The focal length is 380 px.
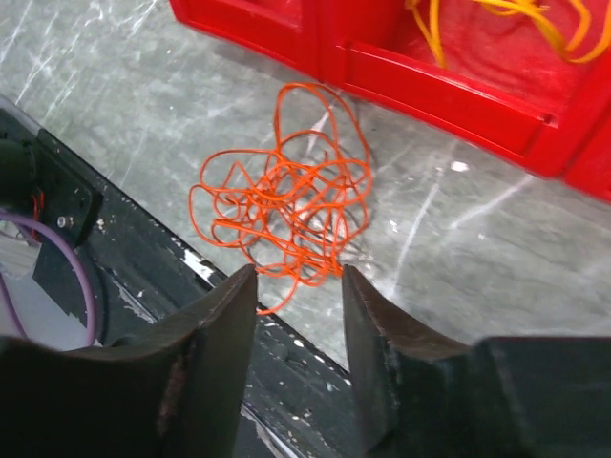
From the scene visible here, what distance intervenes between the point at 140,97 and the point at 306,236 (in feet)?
0.615

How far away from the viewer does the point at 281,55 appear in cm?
20.5

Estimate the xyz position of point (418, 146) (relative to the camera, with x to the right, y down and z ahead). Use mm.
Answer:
(58, -44, 206)

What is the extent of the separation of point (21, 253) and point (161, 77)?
23.2cm

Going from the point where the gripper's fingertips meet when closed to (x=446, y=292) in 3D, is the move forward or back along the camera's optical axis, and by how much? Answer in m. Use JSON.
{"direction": "forward", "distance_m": 0.050}

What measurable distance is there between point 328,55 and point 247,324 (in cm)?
13.3

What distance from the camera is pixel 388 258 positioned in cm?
21.3

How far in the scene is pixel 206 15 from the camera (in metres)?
0.224

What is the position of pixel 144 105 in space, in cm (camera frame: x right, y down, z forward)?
(-13.5, -9.8, 30.0)

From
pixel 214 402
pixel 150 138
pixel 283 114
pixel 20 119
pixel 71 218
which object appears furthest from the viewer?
pixel 20 119

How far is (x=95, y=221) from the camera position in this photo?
321 millimetres

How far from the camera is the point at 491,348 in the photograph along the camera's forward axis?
3.3 centimetres

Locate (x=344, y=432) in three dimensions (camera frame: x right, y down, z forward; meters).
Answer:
(0.019, 0.123, 0.222)

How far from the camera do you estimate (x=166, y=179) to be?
0.946ft

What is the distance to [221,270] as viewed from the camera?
26.4cm

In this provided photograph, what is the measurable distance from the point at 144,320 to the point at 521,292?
259 mm

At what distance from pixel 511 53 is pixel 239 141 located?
16.9 cm

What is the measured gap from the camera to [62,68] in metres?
0.347

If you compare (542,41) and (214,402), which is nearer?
(214,402)

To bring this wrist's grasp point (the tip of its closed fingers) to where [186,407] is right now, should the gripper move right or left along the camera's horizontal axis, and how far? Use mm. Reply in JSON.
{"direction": "left", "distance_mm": 17}

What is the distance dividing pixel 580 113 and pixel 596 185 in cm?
3.2

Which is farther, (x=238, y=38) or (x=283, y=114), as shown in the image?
(x=283, y=114)

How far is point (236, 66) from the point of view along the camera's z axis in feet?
0.854

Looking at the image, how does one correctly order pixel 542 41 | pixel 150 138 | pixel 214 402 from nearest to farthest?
1. pixel 214 402
2. pixel 542 41
3. pixel 150 138

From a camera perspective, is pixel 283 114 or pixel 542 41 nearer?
pixel 542 41

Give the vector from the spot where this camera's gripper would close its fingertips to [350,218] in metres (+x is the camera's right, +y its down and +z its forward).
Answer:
(0.028, -0.024, 0.074)

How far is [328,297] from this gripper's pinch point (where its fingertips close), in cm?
8.4
